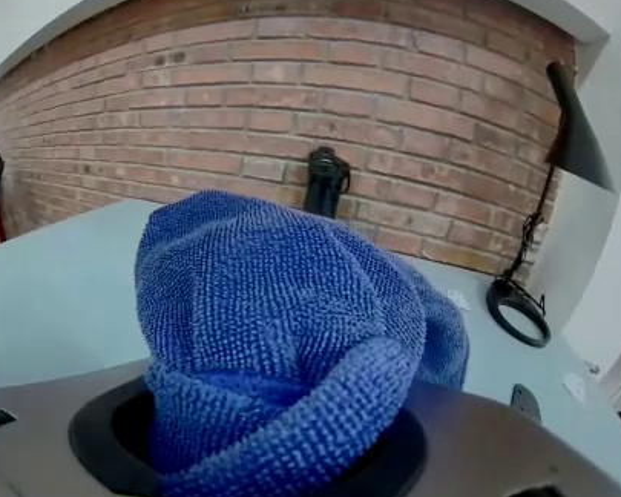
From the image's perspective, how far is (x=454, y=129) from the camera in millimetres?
468

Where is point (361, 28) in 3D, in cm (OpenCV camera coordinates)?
(14.3, -48.0, 40.1)

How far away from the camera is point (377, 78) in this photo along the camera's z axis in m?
0.45

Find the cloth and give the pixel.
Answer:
(276,348)

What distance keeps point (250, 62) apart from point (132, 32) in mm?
455

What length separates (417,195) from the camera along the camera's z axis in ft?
1.76

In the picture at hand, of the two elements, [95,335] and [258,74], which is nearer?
[95,335]

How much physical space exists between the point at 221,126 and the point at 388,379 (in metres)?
0.62

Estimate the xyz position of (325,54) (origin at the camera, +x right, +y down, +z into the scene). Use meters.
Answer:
(0.057, -0.432, 0.432)

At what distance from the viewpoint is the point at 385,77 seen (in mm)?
442

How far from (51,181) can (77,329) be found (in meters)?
1.15

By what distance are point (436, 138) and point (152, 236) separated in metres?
0.59

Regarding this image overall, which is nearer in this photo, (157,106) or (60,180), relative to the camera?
(157,106)

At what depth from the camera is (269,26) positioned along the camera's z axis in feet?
1.34

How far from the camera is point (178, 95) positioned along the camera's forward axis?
1.598ft

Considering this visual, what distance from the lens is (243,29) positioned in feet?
1.36

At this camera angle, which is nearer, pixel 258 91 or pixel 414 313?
pixel 414 313

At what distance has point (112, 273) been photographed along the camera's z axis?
0.29 meters
